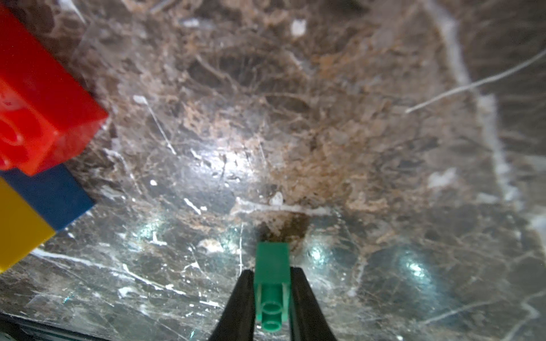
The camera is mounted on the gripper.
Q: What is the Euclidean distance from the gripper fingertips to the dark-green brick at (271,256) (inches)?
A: 0.6 in
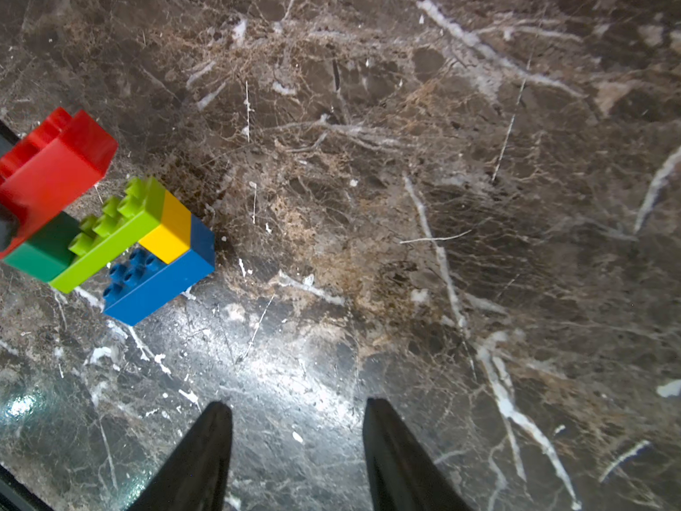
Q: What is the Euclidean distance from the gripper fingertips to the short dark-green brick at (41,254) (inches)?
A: 5.1 in
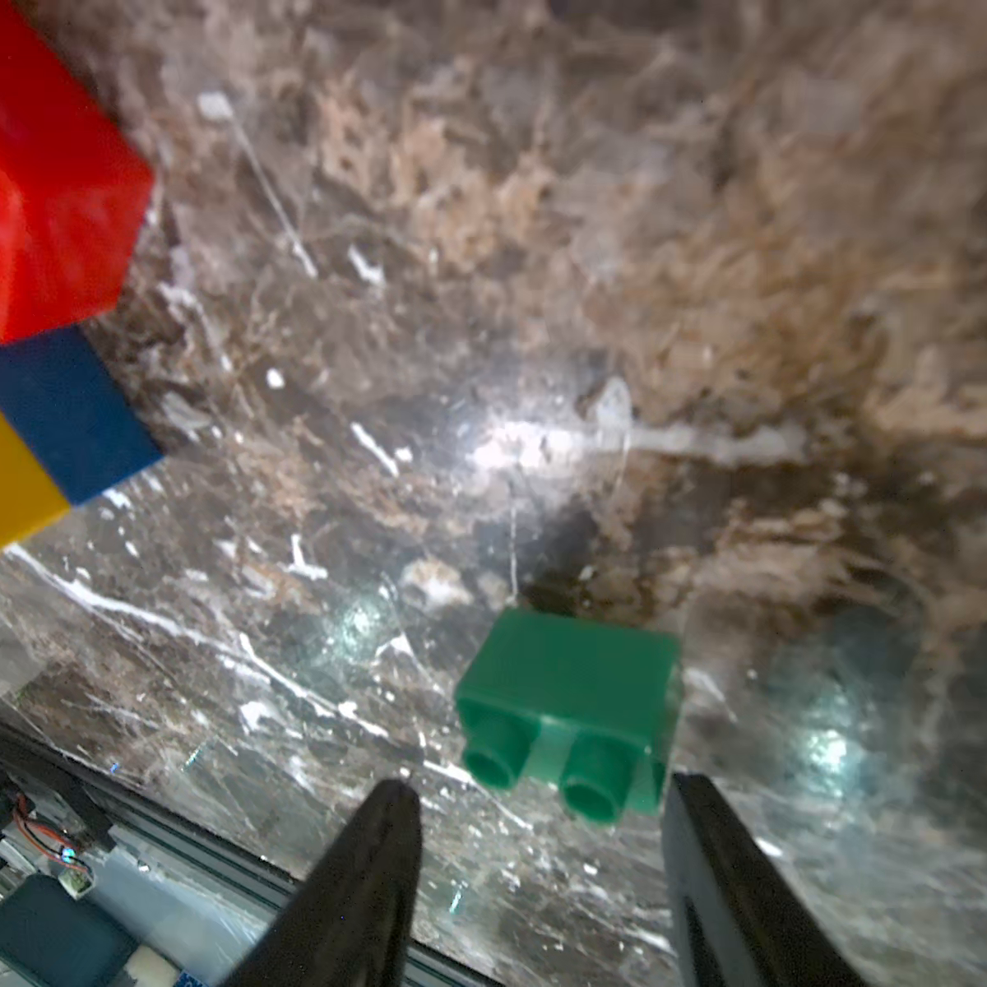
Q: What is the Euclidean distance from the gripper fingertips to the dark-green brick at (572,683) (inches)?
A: 1.0 in
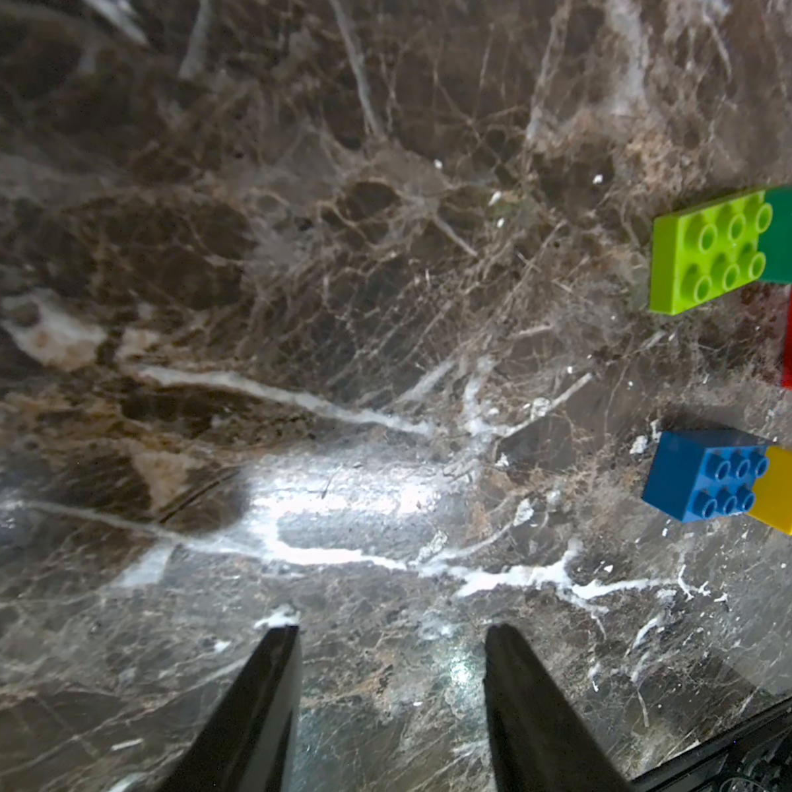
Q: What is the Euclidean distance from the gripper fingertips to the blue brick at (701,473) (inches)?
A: 6.1 in
